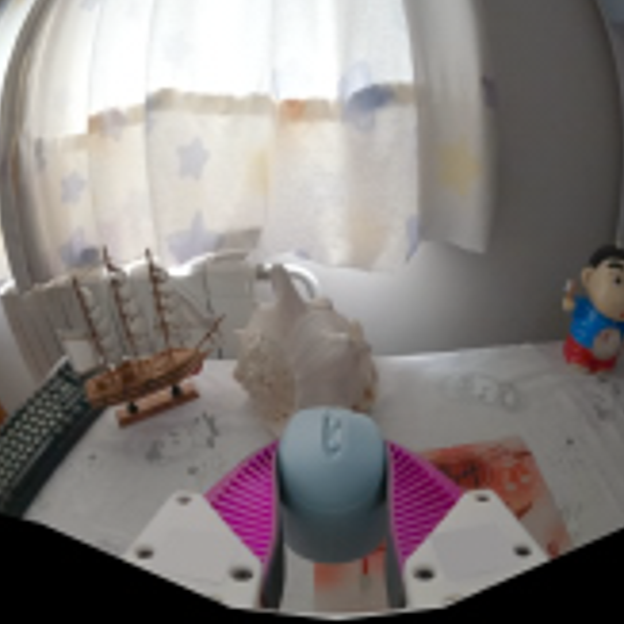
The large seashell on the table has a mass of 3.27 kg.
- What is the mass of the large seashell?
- 3.27 kg
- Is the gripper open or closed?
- The gripper is partly open, with its fingers on either side of the mouse.
- What is the distance between the camera and point (x=300, y=430), in cm? A rough figure will do.
- 13 centimetres
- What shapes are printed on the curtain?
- Stars
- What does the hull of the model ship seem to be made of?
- Brown wood
- What's the camera's distance to the small cartoon figurine at (x=602, y=312), in cm? A rough figure will do.
- 37 centimetres
